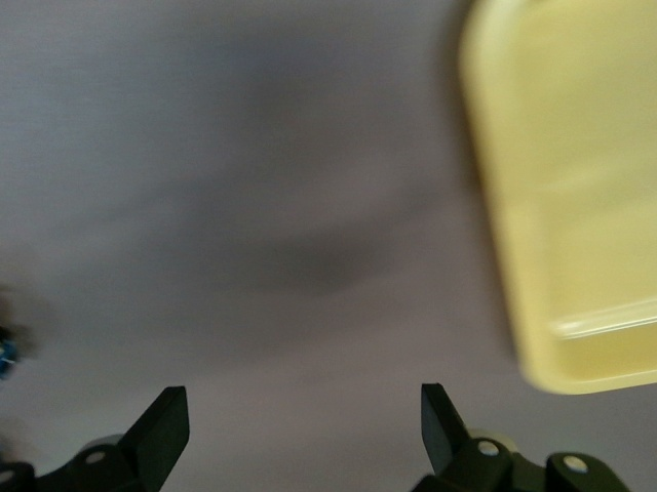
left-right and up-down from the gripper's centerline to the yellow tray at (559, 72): Right: 4.6 inches / up: 5.4 inches
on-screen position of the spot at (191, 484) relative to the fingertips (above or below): Below
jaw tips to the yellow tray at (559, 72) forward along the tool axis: 1.3 inches
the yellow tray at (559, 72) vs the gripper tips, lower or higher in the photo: Higher
